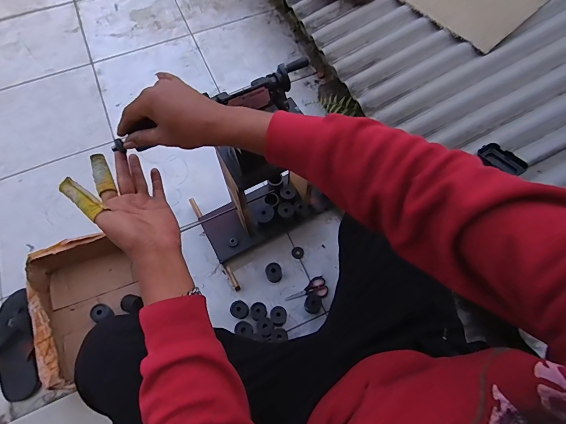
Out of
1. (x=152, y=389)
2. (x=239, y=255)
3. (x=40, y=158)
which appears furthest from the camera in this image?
(x=40, y=158)

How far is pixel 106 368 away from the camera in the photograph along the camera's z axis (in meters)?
0.54

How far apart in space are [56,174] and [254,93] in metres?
0.94

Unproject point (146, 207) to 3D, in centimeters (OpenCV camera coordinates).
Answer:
(-20.2, -0.6, 49.3)

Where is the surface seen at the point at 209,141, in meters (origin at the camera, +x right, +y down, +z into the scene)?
(-0.093, -0.090, 0.424)

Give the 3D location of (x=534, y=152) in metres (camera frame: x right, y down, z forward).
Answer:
(0.630, -0.149, 0.838)

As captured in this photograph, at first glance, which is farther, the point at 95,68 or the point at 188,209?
the point at 95,68

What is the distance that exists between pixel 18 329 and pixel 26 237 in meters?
0.29

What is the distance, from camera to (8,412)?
81.2cm

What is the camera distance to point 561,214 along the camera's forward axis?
0.28 m

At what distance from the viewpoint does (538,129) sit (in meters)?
0.85

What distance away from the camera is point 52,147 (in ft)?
3.79

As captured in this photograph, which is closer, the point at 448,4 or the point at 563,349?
the point at 563,349

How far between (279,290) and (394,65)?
2.467ft

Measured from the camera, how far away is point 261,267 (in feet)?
3.14

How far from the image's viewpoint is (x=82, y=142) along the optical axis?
3.820ft

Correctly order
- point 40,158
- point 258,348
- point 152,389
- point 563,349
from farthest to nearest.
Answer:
1. point 40,158
2. point 258,348
3. point 152,389
4. point 563,349

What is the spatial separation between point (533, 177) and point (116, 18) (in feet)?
5.28

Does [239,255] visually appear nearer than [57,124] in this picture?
Yes

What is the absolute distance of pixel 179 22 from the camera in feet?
4.54

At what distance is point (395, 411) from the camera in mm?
346

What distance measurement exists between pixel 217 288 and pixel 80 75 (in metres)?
0.98

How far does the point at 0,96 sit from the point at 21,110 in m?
0.11
